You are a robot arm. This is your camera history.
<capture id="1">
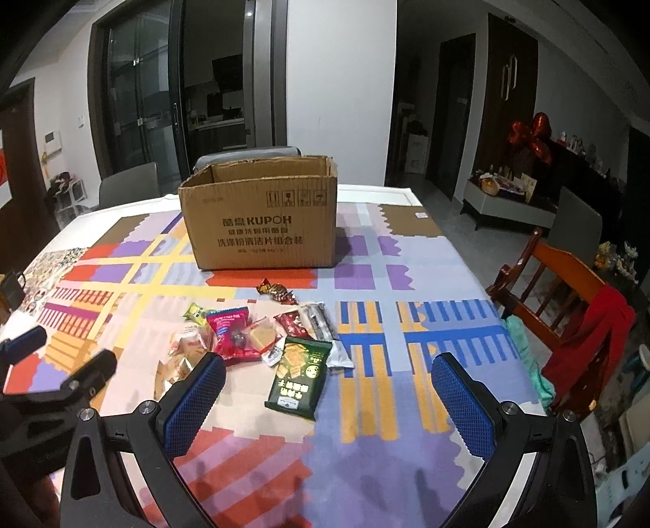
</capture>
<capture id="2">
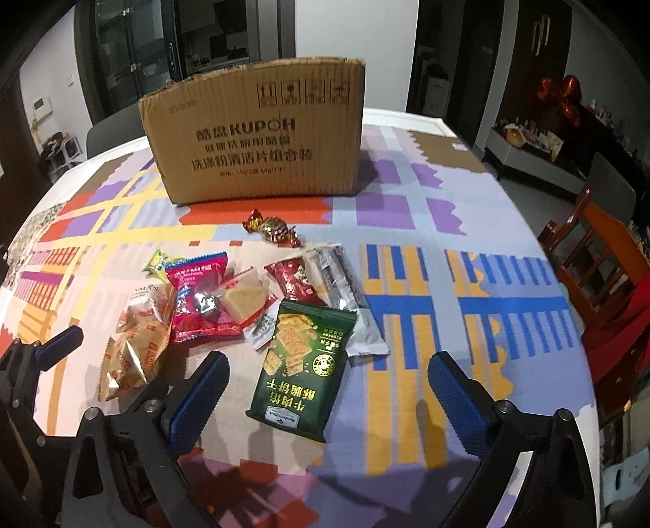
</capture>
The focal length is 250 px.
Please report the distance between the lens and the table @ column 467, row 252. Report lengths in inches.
9.2 inches
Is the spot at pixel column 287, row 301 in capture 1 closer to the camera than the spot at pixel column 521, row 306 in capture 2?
no
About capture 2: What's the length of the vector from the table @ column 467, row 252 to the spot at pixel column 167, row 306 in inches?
11.3 inches
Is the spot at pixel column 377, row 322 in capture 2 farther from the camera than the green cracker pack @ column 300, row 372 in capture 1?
no
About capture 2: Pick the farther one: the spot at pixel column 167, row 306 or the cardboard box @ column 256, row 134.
the cardboard box @ column 256, row 134
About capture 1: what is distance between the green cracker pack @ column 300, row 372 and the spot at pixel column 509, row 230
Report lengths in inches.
110.4 inches
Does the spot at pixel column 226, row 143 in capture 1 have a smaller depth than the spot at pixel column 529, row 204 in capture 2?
no
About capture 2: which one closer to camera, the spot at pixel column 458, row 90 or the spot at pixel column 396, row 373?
the spot at pixel column 396, row 373
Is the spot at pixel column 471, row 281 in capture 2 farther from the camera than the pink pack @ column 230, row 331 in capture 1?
no
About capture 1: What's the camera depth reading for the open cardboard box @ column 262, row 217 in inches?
13.4 inches
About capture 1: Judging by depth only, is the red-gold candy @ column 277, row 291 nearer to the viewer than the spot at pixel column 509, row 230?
yes
